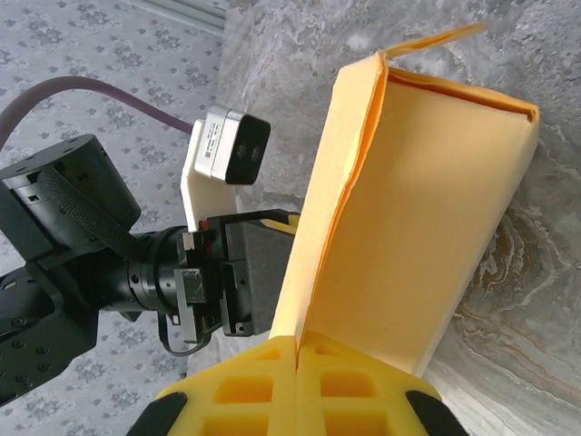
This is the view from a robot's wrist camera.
direct distance point (380, 315)–point (397, 391) (centimeters) = 3.4
point (397, 391) distance from viewpoint (centimeters) = 6.3
point (132, 74) depth estimate (centimeters) = 66.7
which farther point (332, 174) vs point (91, 195) = point (91, 195)
